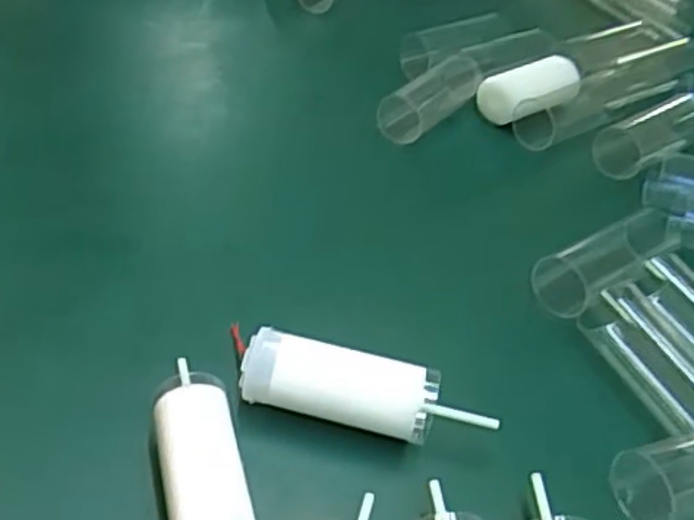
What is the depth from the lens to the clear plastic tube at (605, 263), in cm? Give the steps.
Edges: (540, 305), (667, 216)
Real span across the view: about 5.1 cm
Apparent span = sqrt((667 - 540)^2 + (305 - 216)^2) = 155 px
Focal length: about 830 px
Depth = focal length * real span / apparent span = 830 * 5.1 / 155 = 27.3 cm
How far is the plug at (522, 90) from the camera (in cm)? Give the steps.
Edges: (477, 108), (579, 72)
Real span across the view: about 4.6 cm
Apparent span = sqrt((579 - 477)^2 + (108 - 72)^2) = 108 px
Depth = focal length * real span / apparent span = 830 * 4.6 / 108 = 35.4 cm
